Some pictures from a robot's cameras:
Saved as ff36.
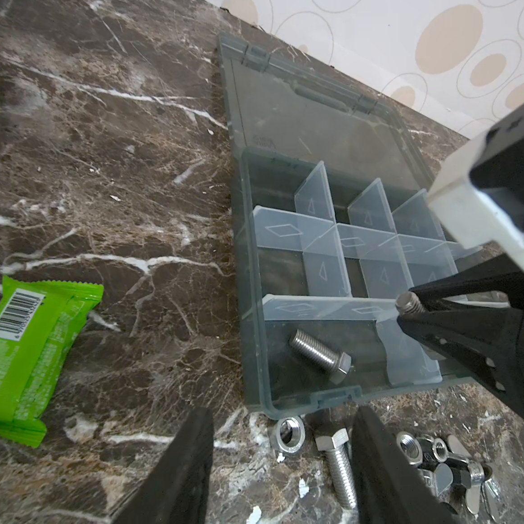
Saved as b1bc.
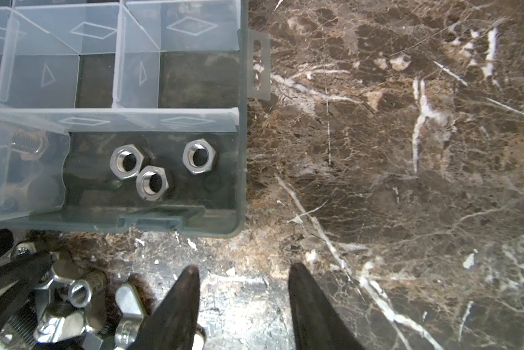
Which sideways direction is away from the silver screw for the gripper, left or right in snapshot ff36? left
